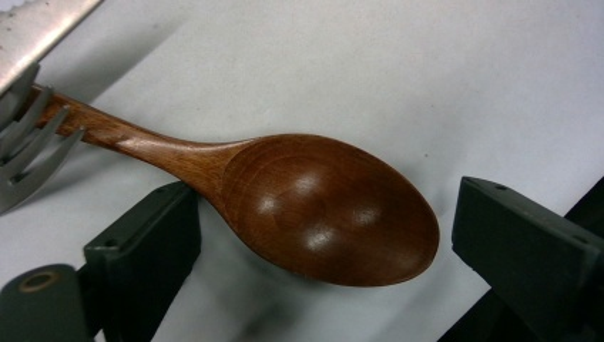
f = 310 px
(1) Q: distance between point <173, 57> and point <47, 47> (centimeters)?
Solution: Approximately 3 centimeters.
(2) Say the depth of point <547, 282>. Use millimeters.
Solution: Its depth is about 62 millimeters.
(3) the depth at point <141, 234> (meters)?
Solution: Roughly 0.06 meters from the viewpoint.
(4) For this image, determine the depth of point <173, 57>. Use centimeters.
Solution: About 9 centimeters.
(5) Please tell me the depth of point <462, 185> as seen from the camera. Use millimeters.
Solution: Somewhere near 85 millimeters.
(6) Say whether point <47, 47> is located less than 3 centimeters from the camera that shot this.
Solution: No
